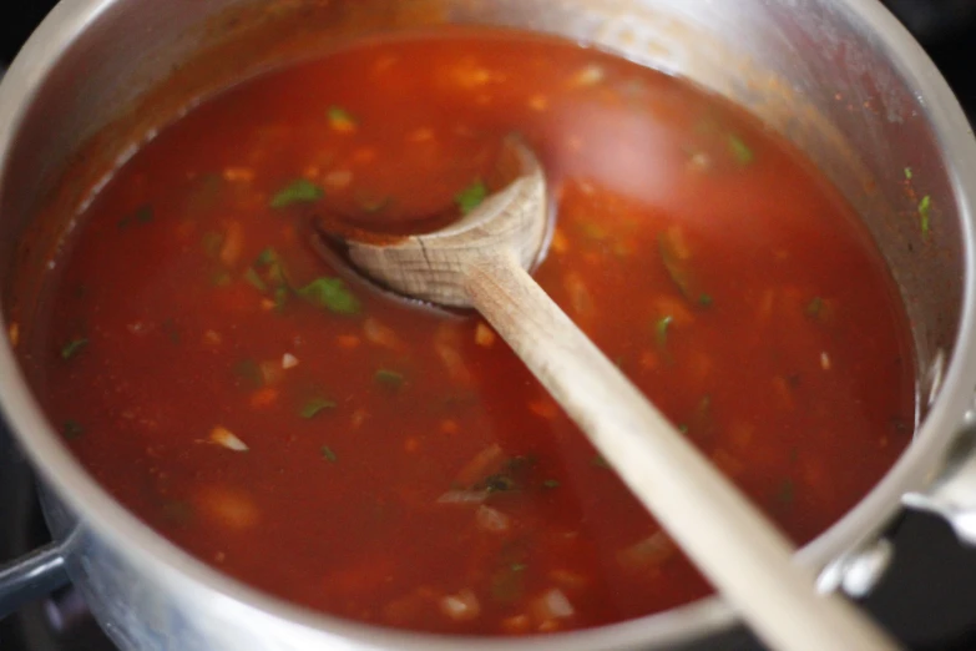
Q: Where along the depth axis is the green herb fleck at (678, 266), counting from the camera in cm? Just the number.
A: 38.2
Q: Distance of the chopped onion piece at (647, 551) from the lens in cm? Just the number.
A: 33.4
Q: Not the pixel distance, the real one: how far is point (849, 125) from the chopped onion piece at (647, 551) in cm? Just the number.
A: 12.6
